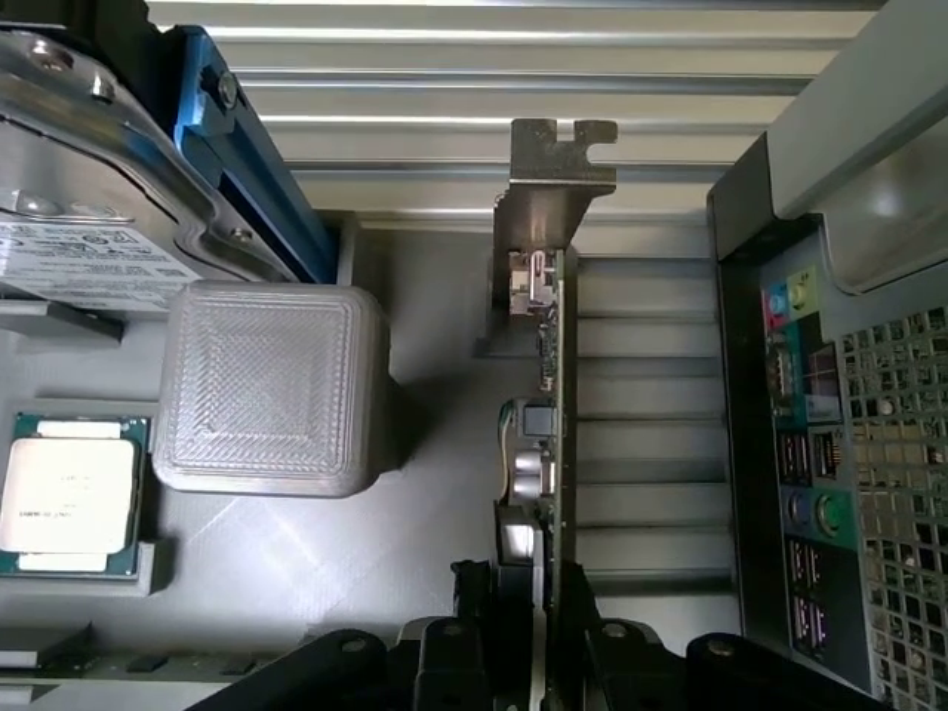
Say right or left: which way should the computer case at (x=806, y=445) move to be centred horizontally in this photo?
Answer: left
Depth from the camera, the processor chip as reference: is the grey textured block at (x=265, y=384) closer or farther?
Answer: closer
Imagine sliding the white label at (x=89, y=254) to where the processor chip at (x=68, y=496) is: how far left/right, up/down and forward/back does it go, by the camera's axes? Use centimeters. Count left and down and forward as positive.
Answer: +4.4, +7.2, +5.5
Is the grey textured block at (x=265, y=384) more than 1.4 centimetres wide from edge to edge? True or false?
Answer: true
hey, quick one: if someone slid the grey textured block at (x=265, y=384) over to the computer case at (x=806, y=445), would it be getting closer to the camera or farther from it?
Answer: farther
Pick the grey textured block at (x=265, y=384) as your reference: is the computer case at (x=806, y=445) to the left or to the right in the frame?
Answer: right
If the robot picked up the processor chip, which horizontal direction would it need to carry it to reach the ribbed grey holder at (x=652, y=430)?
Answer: right
